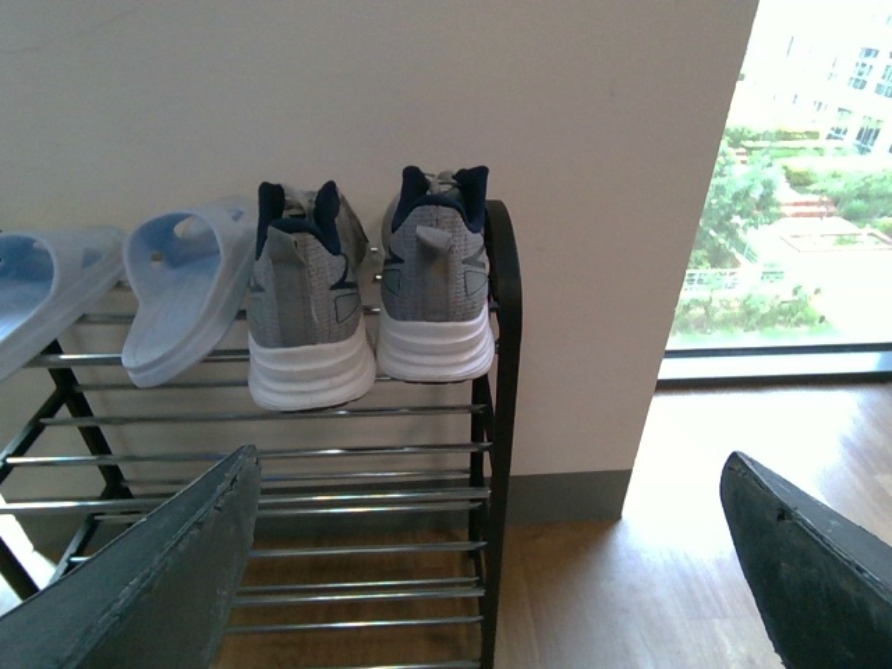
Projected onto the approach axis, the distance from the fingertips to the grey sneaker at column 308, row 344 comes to 22.0 cm.
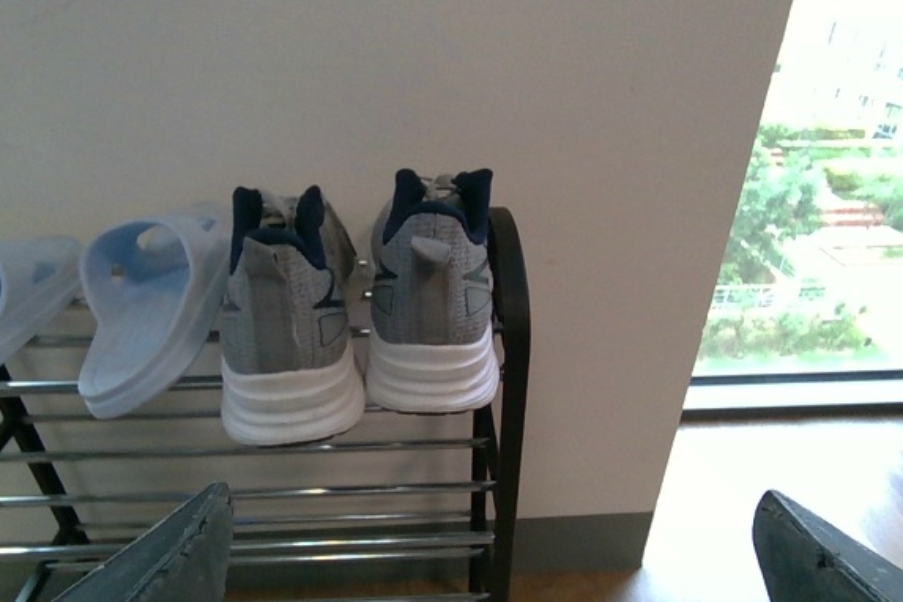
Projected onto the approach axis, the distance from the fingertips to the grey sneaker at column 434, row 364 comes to 22.0 cm.
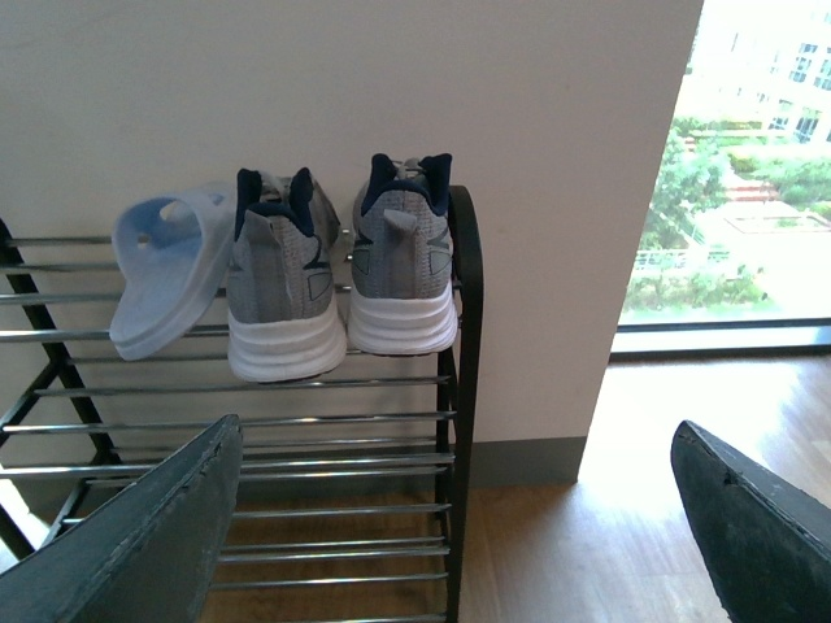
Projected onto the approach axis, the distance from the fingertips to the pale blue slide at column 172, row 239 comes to 30.6 cm.
